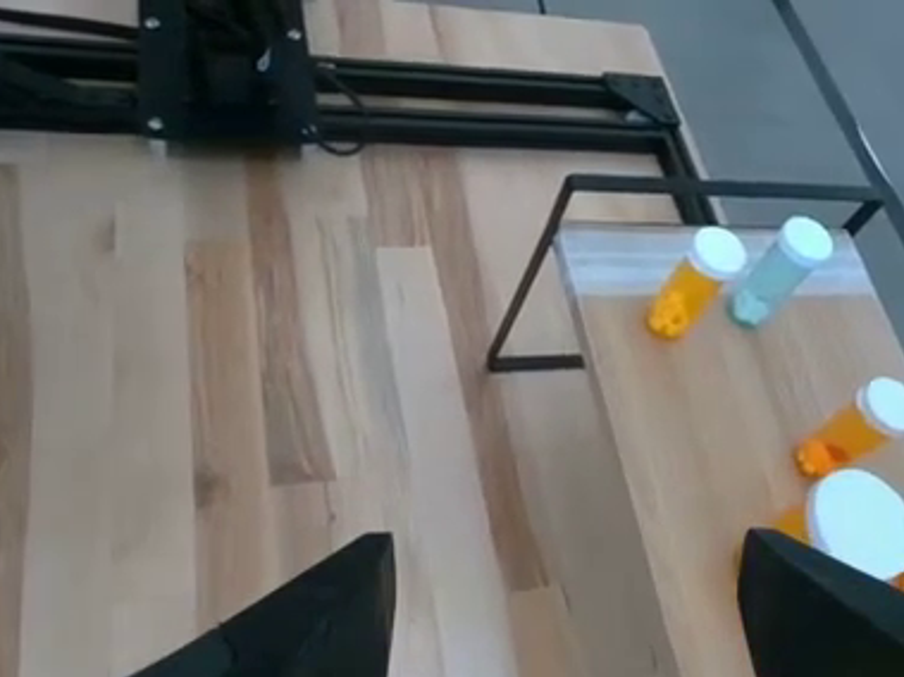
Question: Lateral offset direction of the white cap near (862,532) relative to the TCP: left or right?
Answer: right

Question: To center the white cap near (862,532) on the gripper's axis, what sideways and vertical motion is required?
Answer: 12.9 centimetres to the right, 8.5 centimetres down

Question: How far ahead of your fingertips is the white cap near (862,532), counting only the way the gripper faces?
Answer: 17.1 centimetres

